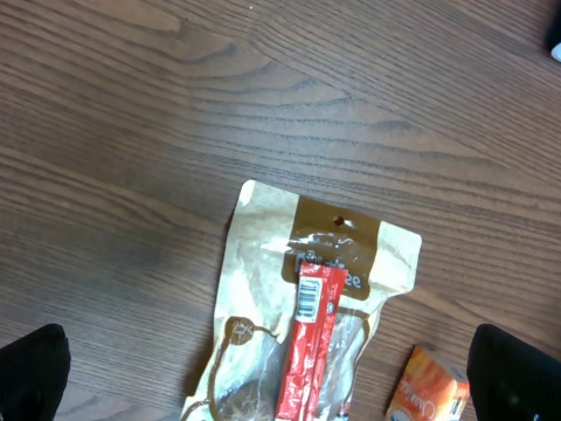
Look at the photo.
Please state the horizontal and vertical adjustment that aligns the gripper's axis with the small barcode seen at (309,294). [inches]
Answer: Right: 1.3 inches, then down: 3.8 inches
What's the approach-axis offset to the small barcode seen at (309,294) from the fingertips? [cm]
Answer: 14.1 centimetres
